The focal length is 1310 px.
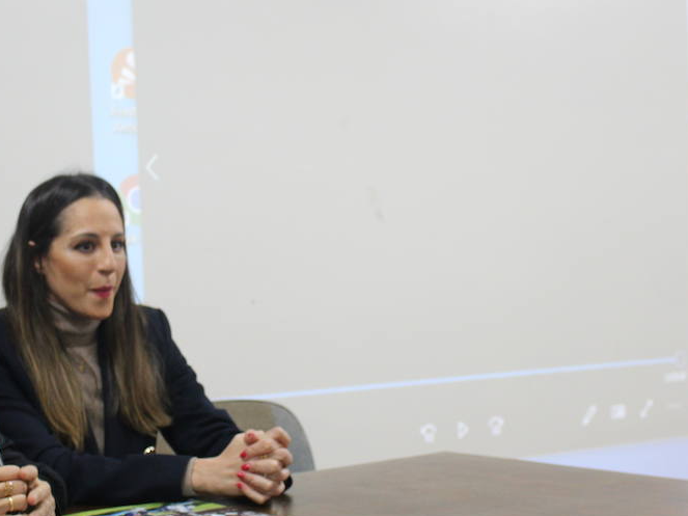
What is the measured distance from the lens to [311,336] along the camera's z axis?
3.85m

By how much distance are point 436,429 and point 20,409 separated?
2.09 meters

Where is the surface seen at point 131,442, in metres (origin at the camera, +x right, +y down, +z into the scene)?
(-0.40, 0.35, 2.47)

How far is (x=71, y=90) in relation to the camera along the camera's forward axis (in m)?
3.39

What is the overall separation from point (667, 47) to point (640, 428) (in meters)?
1.36

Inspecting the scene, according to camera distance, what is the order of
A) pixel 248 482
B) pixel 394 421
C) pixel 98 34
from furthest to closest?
pixel 394 421 > pixel 98 34 > pixel 248 482

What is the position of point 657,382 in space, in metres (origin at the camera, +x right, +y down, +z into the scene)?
(1.11, 0.44, 4.79)

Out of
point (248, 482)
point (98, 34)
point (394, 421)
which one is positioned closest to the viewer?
point (248, 482)

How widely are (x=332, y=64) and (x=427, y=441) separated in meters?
1.20

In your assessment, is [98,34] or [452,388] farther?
[452,388]

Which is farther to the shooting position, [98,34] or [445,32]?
[445,32]

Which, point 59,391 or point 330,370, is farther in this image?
point 330,370

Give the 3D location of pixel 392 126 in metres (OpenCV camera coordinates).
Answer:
(0.15, -0.40, 4.06)

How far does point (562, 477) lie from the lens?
2381mm

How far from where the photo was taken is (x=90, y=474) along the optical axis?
2174mm

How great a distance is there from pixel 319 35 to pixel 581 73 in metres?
1.10

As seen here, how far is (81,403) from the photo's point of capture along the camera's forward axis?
7.88ft

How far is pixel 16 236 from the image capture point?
252 cm

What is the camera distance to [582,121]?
455 cm

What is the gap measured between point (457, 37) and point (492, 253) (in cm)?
70

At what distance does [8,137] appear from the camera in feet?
10.7

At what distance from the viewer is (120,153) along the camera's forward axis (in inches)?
137

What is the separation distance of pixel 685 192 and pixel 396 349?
1.44 meters
